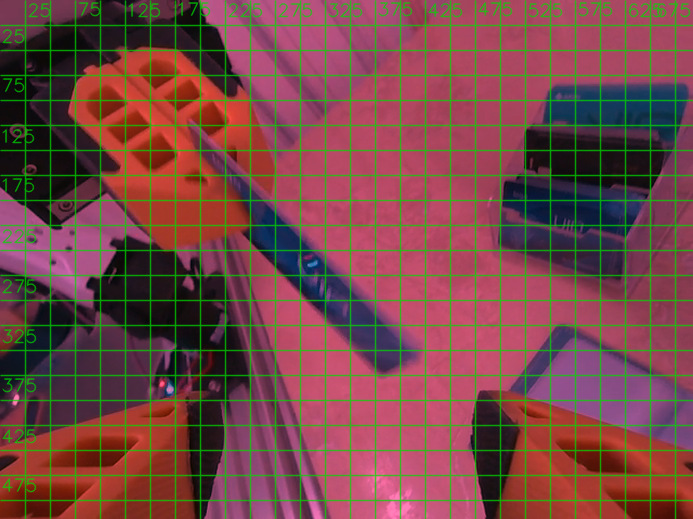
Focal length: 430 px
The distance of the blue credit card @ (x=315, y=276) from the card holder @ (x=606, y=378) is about 0.220 meters.
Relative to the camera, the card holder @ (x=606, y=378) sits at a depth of 0.253 meters.
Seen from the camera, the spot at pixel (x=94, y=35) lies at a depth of 0.135 meters.
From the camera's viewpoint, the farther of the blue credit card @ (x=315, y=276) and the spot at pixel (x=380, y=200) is the spot at pixel (x=380, y=200).
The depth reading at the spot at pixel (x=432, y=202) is 0.434 meters.
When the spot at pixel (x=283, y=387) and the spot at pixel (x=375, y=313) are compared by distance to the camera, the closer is the spot at pixel (x=375, y=313).
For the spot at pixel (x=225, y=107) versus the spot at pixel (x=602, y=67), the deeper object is the spot at pixel (x=602, y=67).
